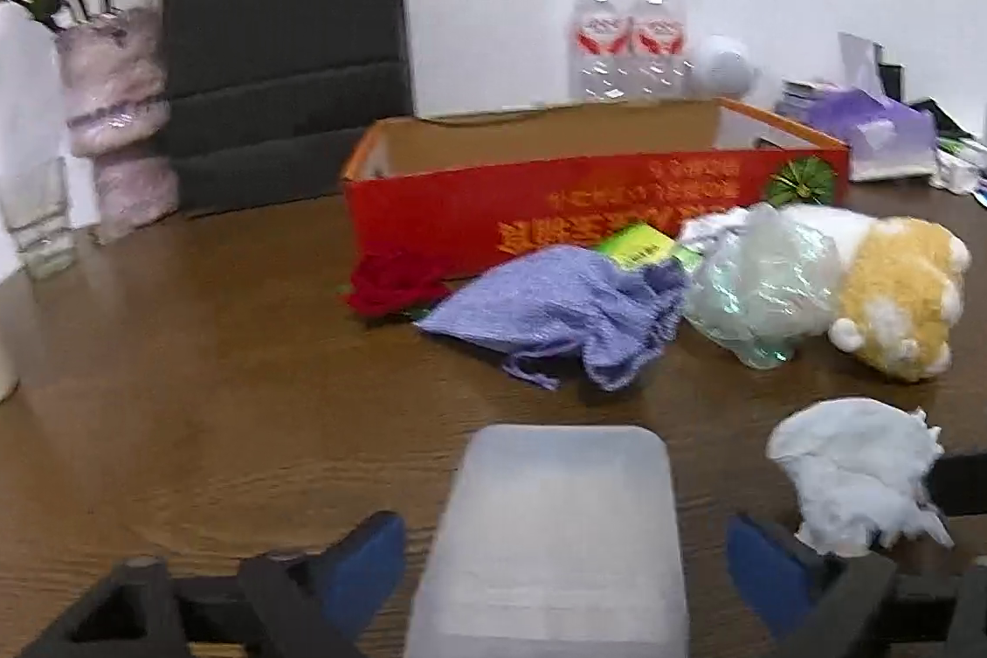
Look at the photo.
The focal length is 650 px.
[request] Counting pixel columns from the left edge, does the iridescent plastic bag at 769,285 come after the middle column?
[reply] yes
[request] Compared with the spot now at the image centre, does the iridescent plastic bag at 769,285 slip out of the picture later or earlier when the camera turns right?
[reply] later
